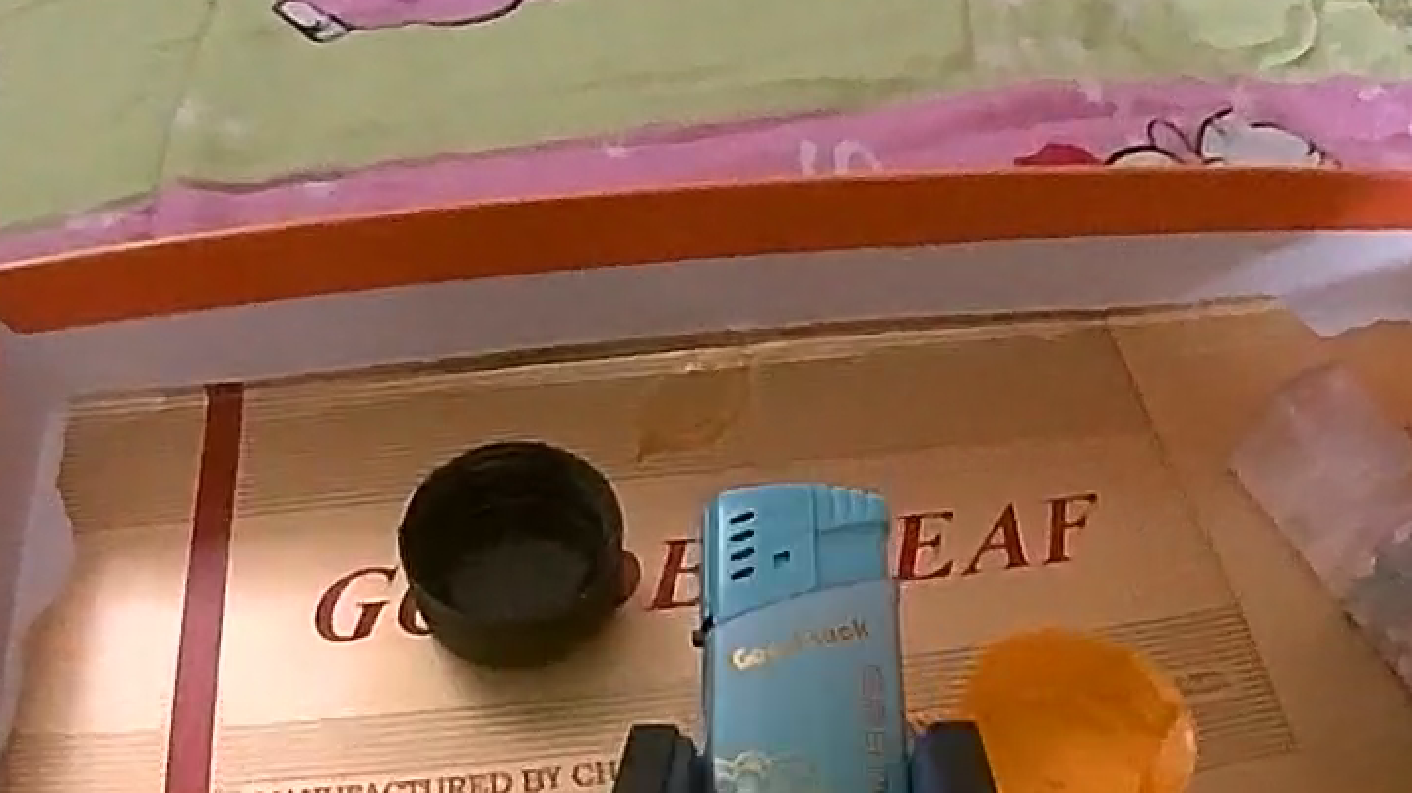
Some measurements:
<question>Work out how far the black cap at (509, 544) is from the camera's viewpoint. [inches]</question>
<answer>The camera is 6.3 inches from the black cap at (509, 544).</answer>
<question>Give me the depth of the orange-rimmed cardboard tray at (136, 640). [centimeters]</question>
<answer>It's about 15.0 centimeters away.</answer>
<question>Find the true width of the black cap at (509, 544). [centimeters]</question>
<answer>Just about 3.0 centimeters.</answer>
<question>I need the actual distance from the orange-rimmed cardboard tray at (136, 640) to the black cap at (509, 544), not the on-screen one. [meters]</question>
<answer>Around 0.057 meters.</answer>
